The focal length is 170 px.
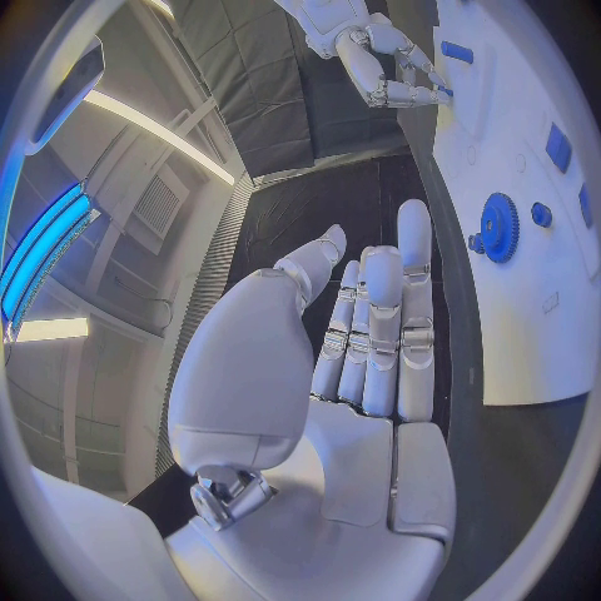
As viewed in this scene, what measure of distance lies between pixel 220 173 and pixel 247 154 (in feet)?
1.686

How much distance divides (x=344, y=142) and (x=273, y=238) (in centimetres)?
70.9

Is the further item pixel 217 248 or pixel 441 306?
pixel 217 248

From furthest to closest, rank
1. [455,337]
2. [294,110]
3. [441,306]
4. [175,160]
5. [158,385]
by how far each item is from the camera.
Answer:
1. [175,160]
2. [158,385]
3. [294,110]
4. [441,306]
5. [455,337]

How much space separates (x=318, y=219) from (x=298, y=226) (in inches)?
4.83

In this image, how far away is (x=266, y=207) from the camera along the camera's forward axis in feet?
3.780

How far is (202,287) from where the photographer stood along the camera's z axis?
1.179 meters

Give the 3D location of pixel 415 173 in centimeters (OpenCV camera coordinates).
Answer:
(62.5, -58.0, 73.8)

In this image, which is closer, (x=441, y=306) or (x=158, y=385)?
(x=441, y=306)

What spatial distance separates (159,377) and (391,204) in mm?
1907

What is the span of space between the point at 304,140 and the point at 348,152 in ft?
1.000

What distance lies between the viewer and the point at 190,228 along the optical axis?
1538 millimetres

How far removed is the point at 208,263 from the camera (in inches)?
48.99

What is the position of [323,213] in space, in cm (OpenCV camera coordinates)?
(11.2, -40.0, 90.8)

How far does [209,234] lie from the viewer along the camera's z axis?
1.393 metres

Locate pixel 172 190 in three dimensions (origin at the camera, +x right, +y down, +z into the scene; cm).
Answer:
(-142.6, -96.6, 137.7)

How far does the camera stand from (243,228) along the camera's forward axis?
118.3 centimetres

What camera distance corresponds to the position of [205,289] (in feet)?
3.754

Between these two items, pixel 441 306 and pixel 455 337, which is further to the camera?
pixel 441 306

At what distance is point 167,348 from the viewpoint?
1134 mm

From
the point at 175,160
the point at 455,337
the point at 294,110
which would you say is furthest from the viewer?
the point at 175,160

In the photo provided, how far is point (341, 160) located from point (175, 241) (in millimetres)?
1749

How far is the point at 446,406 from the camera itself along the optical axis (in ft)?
1.410
